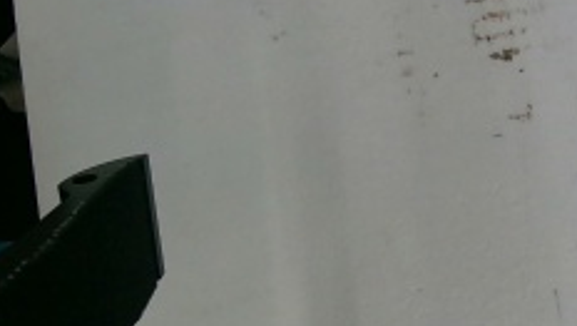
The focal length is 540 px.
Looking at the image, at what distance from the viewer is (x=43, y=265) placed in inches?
2.82

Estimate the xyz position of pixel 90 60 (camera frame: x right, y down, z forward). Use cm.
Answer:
(-9.5, -5.0, 27.2)

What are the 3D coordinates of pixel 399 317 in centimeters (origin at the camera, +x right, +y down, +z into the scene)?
(5.4, 7.5, 26.1)

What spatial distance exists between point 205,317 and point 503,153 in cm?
16.7

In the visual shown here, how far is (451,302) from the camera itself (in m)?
0.261

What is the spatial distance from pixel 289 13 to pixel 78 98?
0.110 meters

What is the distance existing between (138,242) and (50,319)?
0.082 ft

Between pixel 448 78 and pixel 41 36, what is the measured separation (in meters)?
0.202

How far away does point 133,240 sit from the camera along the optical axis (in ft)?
0.311

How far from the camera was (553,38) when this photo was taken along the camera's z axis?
0.271 meters

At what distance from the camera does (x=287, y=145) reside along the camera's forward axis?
10.56 inches

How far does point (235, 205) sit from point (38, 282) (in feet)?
0.640

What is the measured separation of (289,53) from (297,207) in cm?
7.7

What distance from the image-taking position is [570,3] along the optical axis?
272 mm

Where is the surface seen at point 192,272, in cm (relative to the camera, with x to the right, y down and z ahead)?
(-4.4, 5.1, 26.4)

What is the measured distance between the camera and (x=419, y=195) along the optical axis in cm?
26.6

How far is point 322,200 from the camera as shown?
0.872 feet

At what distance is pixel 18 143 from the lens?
1.196 ft
